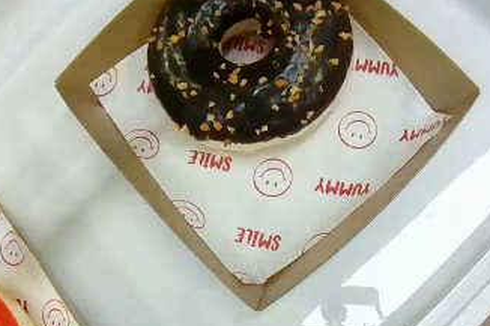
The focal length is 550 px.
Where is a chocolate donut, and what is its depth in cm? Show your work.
Pixel: (221, 101)
Edges: (147, 53), (353, 43)
Span in the image = √((353 − 147)² + (53 − 43)²) = 206 px
Actual span ≈ 9.0 cm
Depth = focal length × actual span ÷ span in the image = 550 × 9.0 ÷ 206 = 24.0 cm
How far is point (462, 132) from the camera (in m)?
0.223
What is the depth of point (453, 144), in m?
0.224
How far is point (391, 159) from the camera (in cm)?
23.0
